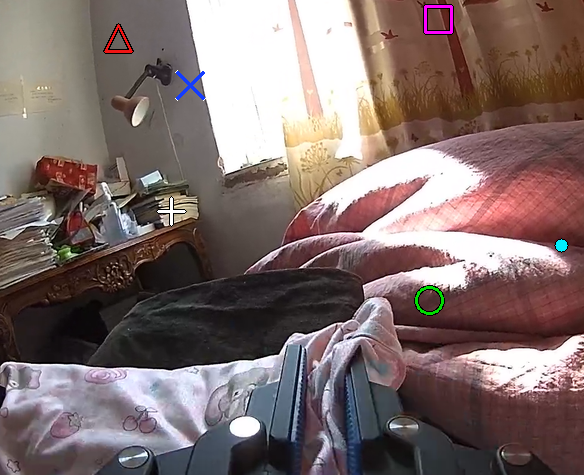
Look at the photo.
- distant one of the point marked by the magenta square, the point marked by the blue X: the point marked by the blue X
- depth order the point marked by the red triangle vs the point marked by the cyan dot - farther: the point marked by the red triangle
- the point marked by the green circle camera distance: 24.4 cm
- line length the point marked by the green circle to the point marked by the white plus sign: 122.1 cm
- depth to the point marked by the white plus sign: 132.5 cm
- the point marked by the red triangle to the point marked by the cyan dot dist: 194.3 cm
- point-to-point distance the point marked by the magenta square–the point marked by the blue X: 95.3 cm
